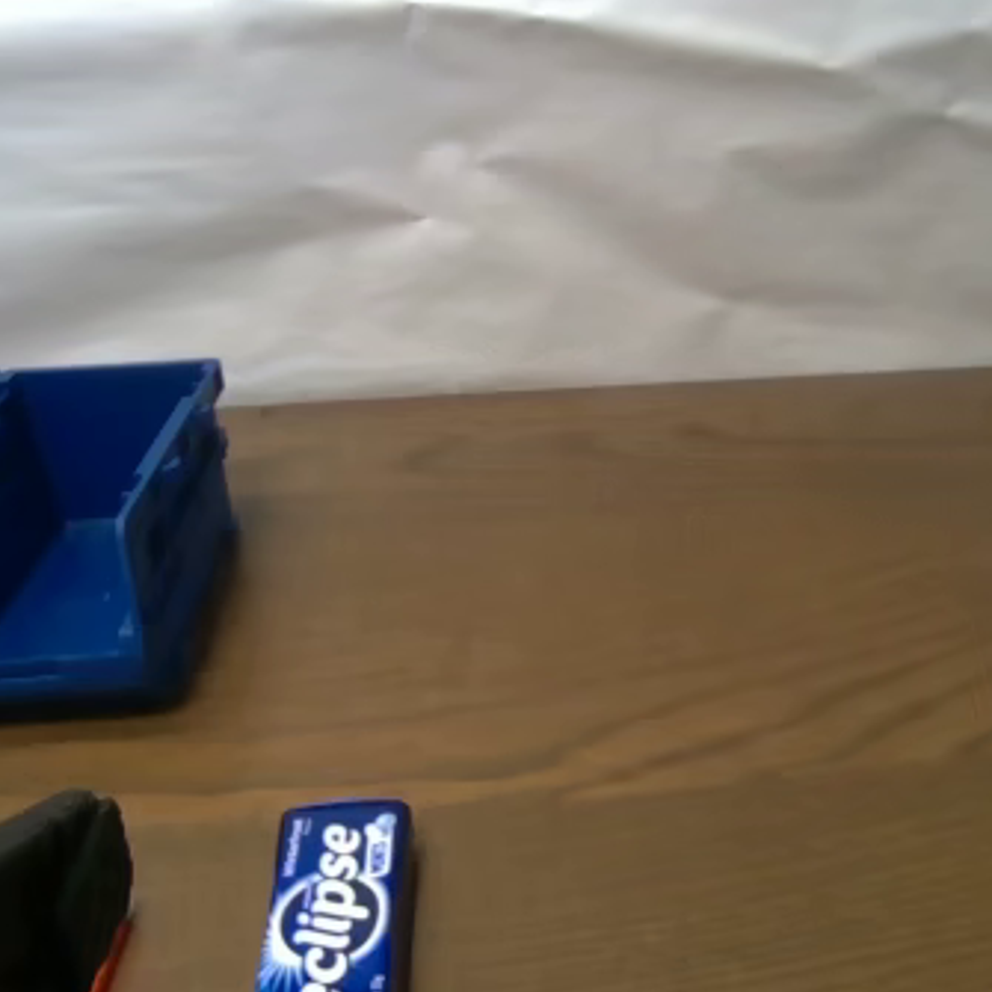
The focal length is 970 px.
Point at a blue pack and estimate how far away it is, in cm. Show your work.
Location: (333, 969)
Opposite edges: (272, 911), (411, 916)
Apparent span = √((411 − 272)² + (916 − 911)²) = 139 px
True span ≈ 3.7 cm
Distance = focal length × true span / apparent span = 970 × 3.7 / 139 = 25.8 cm
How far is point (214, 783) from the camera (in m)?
0.33
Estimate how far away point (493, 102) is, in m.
0.54
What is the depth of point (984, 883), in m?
0.30
